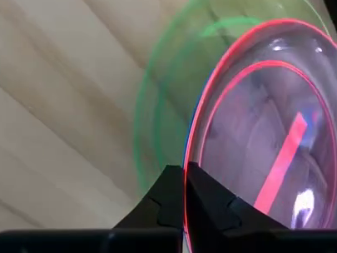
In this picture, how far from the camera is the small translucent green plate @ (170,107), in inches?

Approximately 6.0 in.

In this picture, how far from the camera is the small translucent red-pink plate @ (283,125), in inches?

Approximately 5.8 in.

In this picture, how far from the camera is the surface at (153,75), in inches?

Approximately 5.7 in.

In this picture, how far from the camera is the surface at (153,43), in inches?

Approximately 5.6 in.

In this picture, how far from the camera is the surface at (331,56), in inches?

Approximately 6.2 in.

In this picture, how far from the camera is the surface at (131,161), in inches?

Approximately 5.7 in.

